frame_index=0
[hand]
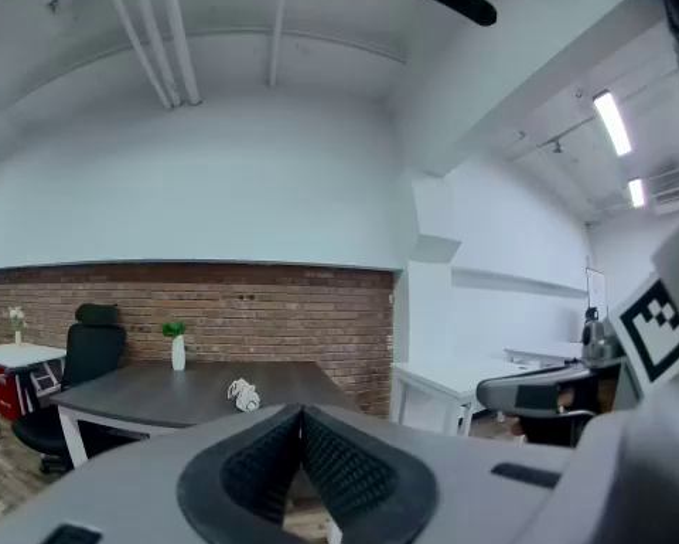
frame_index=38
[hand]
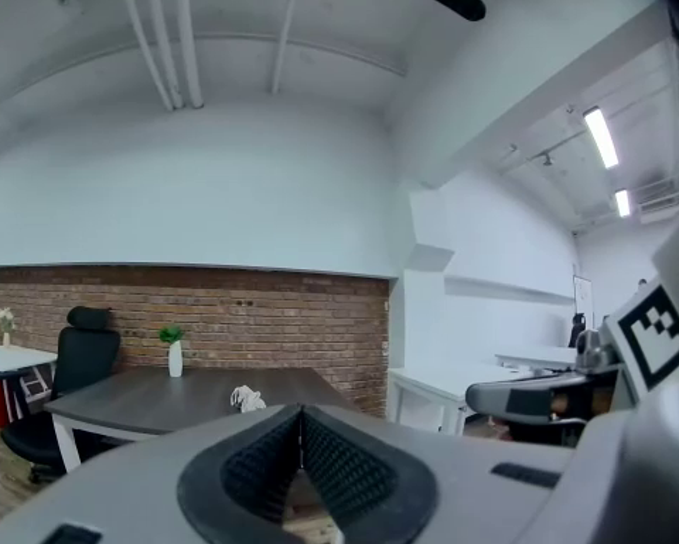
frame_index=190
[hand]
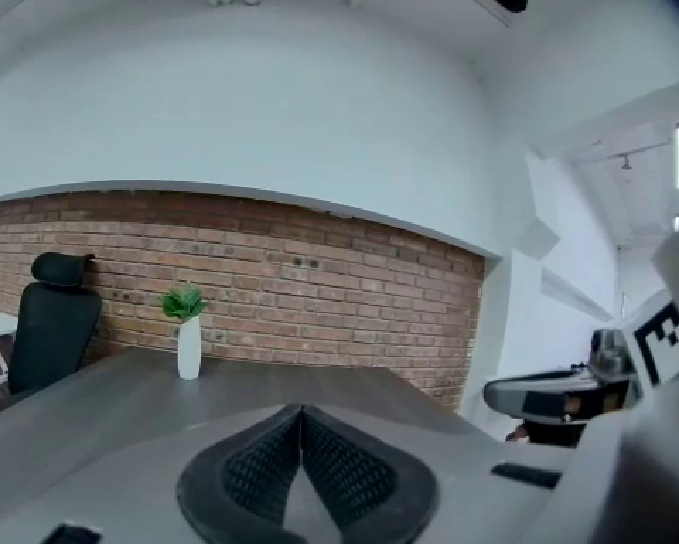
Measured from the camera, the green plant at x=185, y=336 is 51.7 cm away.
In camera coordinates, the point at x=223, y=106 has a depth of 69.5 cm.
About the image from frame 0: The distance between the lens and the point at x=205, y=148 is 129.0 cm.
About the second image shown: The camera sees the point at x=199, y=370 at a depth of 103.9 cm.
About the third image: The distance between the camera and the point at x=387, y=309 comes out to 102.3 cm.
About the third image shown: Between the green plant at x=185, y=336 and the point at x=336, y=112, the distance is 105.8 cm.
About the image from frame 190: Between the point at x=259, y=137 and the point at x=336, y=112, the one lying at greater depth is the point at x=336, y=112.
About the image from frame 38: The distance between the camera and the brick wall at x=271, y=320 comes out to 135.7 cm.
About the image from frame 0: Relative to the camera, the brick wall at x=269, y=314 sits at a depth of 136.0 cm.
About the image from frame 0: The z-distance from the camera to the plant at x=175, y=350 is 91.8 cm.
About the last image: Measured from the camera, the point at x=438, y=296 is 113.9 cm away.
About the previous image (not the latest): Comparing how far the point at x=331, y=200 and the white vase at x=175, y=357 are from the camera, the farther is the point at x=331, y=200.
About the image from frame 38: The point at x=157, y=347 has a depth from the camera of 101.9 cm.
